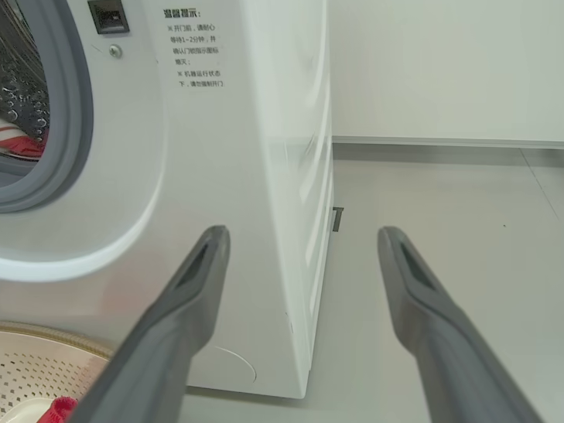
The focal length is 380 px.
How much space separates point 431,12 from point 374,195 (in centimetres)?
35.7

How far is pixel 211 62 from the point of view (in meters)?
0.213

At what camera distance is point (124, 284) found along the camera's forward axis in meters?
0.357

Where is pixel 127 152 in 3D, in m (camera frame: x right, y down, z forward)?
(-0.115, -0.044, 0.283)

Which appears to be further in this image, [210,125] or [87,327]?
[87,327]

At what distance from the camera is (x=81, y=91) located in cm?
25.7

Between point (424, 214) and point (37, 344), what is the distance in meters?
0.651

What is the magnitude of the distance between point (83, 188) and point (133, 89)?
0.112 metres

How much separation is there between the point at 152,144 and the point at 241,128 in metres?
0.077

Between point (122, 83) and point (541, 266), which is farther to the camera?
point (541, 266)

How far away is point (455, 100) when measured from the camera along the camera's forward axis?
0.761m

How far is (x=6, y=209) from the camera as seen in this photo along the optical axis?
1.135ft

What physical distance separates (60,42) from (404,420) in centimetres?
49.3

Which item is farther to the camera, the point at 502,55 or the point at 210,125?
the point at 502,55

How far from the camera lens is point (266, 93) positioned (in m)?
0.231

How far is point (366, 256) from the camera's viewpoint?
2.179ft

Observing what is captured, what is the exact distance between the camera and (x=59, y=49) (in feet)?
0.780

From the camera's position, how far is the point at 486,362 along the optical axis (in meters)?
0.066

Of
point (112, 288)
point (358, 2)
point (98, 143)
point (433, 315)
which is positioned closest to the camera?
point (433, 315)

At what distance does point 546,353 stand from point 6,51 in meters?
0.886

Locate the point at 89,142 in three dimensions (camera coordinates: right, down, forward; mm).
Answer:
(-144, -52, 285)

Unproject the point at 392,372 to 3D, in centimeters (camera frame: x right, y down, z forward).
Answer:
(14.2, 20.6, 49.3)

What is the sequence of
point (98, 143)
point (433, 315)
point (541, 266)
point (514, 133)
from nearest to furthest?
point (433, 315) < point (98, 143) < point (541, 266) < point (514, 133)
